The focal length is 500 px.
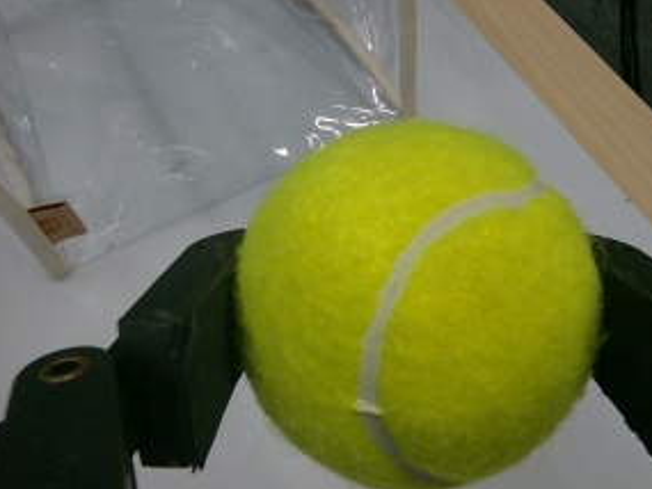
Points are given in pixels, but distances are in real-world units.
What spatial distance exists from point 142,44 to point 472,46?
249 millimetres

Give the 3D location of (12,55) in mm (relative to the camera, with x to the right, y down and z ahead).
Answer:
(-220, -134, 365)

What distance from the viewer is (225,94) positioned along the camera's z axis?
354 mm

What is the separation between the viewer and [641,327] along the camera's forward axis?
0.242ft

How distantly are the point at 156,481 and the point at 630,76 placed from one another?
141.4cm

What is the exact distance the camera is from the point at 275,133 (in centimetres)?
34.0

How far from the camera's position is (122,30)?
0.378m

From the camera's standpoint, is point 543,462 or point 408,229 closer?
point 408,229

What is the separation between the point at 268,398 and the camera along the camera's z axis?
0.083 metres

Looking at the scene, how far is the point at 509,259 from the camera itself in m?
0.071

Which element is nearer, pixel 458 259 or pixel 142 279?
pixel 458 259

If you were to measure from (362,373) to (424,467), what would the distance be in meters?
0.018

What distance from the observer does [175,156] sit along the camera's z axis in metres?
0.331

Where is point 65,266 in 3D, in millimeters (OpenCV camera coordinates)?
(-145, 12, 289)

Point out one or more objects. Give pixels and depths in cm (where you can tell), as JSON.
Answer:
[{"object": "yellow tennis ball", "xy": [419, 305], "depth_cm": 6.8}, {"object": "clear plastic bag", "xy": [168, 65]}]

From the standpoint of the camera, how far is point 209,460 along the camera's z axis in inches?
10.09

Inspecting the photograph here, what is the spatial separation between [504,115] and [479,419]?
32.2 cm

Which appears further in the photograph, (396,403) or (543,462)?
(543,462)
